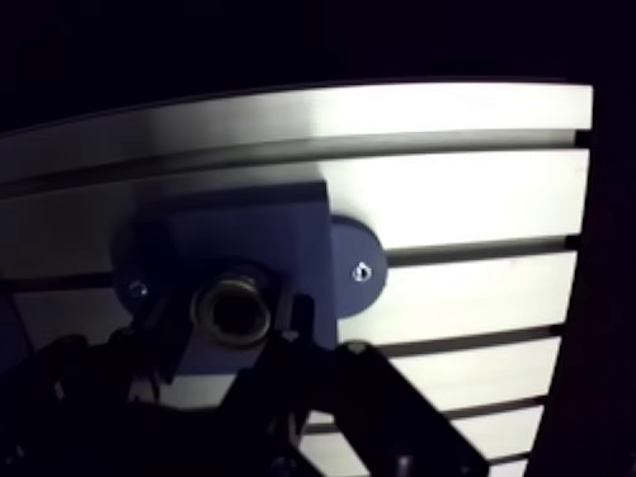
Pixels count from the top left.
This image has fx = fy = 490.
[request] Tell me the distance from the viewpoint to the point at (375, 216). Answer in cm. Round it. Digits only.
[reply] 20
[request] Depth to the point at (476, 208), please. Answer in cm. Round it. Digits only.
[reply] 20
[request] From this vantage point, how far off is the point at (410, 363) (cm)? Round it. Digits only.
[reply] 23
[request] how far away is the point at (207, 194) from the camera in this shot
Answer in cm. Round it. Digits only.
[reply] 19
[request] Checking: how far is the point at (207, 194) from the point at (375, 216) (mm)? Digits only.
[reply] 69
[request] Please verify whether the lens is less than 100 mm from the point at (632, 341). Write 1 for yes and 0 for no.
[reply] 0
